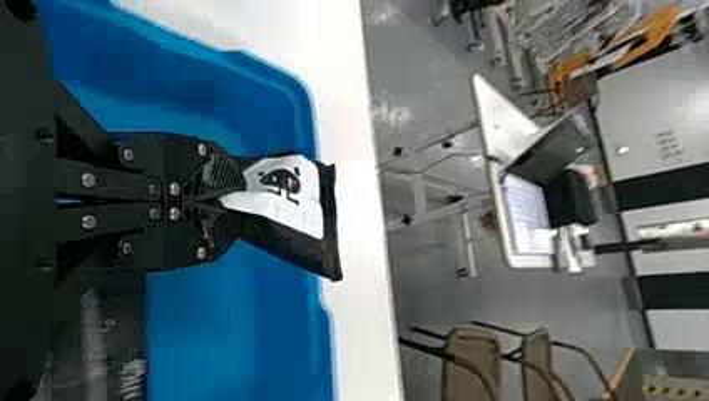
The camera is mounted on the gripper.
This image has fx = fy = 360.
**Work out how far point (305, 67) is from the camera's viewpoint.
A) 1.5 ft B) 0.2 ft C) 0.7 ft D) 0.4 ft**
A

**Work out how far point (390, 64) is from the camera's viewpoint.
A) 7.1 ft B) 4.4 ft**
A

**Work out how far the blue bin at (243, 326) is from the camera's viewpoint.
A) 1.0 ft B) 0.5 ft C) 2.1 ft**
A

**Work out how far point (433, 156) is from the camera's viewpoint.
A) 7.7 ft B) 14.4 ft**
A

